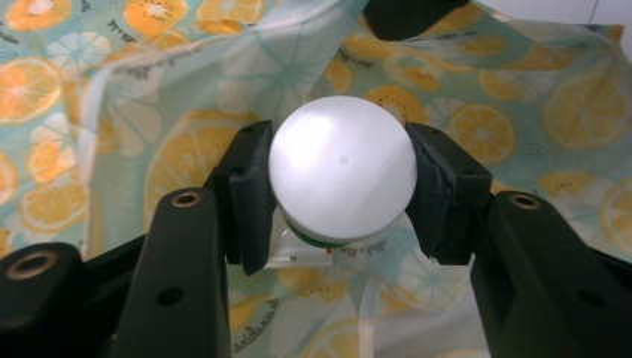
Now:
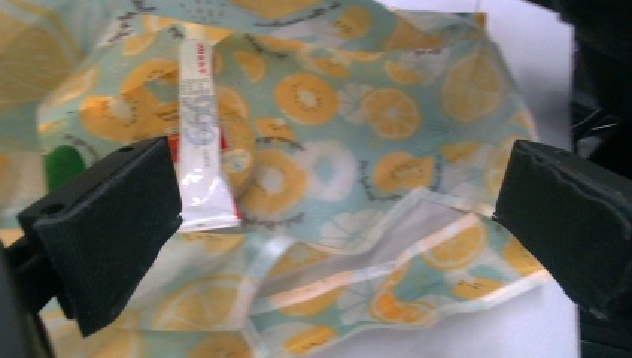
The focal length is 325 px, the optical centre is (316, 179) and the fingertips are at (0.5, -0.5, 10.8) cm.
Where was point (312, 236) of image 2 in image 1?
[392, 268]
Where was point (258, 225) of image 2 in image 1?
[342, 251]
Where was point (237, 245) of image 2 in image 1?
[343, 294]
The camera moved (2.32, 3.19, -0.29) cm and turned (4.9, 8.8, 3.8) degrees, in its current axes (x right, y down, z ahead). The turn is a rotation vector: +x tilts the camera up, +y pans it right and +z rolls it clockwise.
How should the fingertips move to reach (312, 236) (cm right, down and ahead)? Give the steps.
Match in image 1: (392, 268)
Lens distortion: small
Corrected for the turn = (392, 268) rotated by (-4.9, -8.8, -3.8) degrees = (349, 292)
Disparity in y = 292 - 236 = 56 px
Pixels from centre = 292 - 179 = 113 px
Depth = (focal length × move down - pixels from centre × move ahead) / disparity = (325 × 3.19 - 113 × (-0.29)) / 56 = (1036.75 - (-32.77)) / 56 = 1069.52 / 56 = 19.1 cm
Right of the camera = (x - centre x) × depth / focal length = (312 - 316) × 19.1 / 325 = -0.2 cm
Down from the camera = (y - centre y) × depth / focal length = (236 - 179) × 19.1 / 325 = 3.3 cm
From the fingertips = (right, down, depth) - fingertips = (-0.2, 3.3, 19.1) - (0.5, -0.5, 10.8) = (-0.7, 3.8, 8.3) cm
Between the fingers? no
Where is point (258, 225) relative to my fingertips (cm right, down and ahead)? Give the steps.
Match in image 1: (342, 251)
Lens distortion: small
Corrected for the turn = (342, 251) rotated by (-4.9, -8.8, -3.8) degrees = (298, 280)
Disparity in y = 280 - 225 = 55 px
Pixels from centre = 280 - 179 = 101 px
Depth = (focal length × move down - pixels from centre × move ahead) / disparity = (325 × 3.19 - 101 × (-0.29)) / 55 = (1036.75 - (-29.29)) / 55 = 1066.04 / 55 = 19.4 cm
Right of the camera = (x - centre x) × depth / focal length = (258 - 316) × 19.4 / 325 = -3.5 cm
Down from the camera = (y - centre y) × depth / focal length = (225 - 179) × 19.4 / 325 = 2.7 cm
From the fingertips = (right, down, depth) - fingertips = (-3.5, 2.7, 19.4) - (0.5, -0.5, 10.8) = (-4.0, 3.2, 8.6) cm
Between the fingers? no
